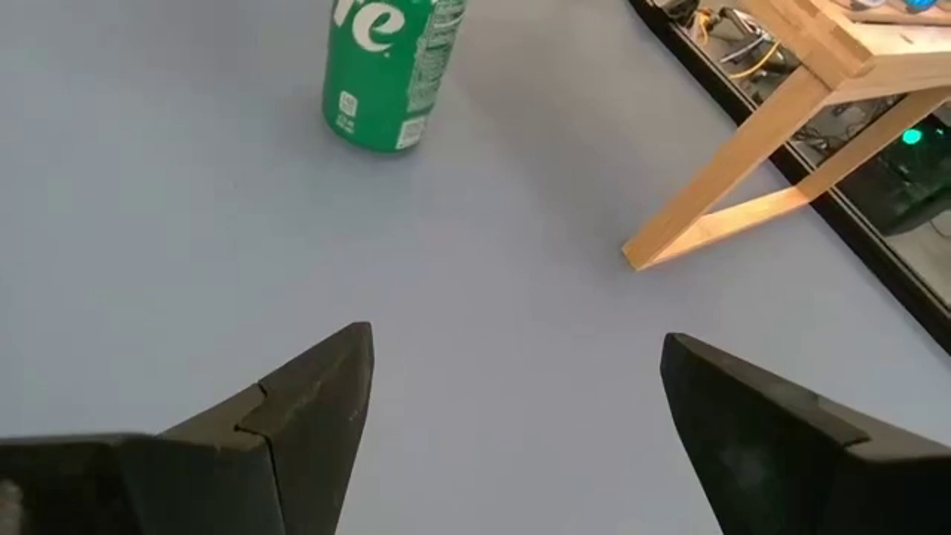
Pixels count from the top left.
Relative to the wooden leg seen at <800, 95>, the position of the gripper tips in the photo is lower.
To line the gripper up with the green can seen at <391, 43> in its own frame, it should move 5.7 centimetres to the left and 7.8 centimetres up.
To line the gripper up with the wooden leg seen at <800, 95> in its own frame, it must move 5.3 centimetres up.
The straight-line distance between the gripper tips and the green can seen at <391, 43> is 20.2 centimetres.
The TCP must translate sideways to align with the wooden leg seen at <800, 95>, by 13.6 centimetres to the right.
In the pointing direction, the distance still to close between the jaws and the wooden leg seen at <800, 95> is 13.7 centimetres.
